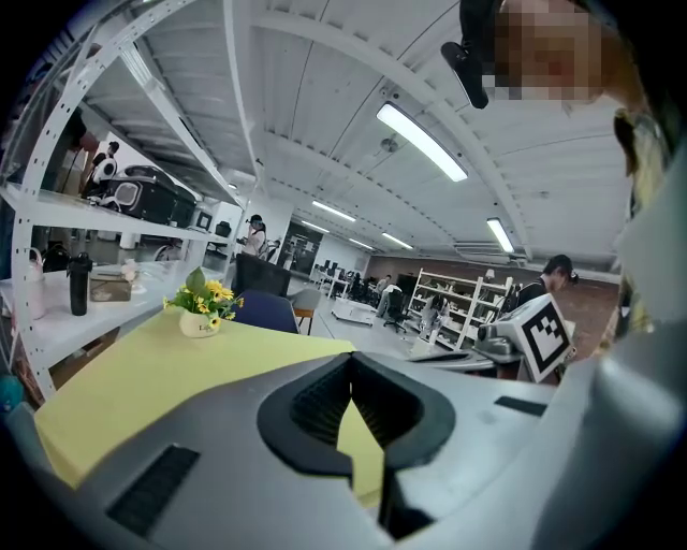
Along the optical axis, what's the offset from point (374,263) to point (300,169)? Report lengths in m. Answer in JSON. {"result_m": -2.75}
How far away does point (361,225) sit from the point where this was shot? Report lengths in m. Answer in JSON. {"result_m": 4.92}
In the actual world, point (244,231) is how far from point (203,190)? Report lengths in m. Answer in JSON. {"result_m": 3.47}
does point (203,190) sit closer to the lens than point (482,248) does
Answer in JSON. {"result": true}
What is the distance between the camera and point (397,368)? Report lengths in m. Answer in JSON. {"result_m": 0.08}
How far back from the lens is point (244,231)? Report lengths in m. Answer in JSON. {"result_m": 4.33}
